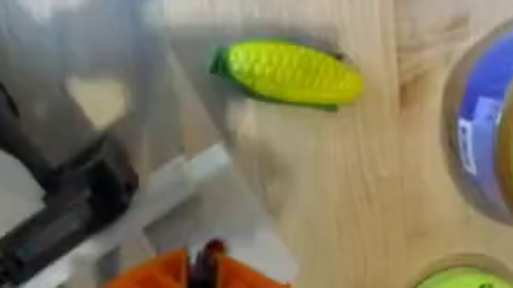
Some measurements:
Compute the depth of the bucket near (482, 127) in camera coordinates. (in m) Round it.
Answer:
0.34 m from the camera.
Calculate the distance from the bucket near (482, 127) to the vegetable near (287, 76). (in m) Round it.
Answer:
Just about 0.11 m.
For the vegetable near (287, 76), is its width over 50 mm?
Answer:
Nope.
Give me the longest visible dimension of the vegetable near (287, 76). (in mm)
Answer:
It measures roughly 89 mm.
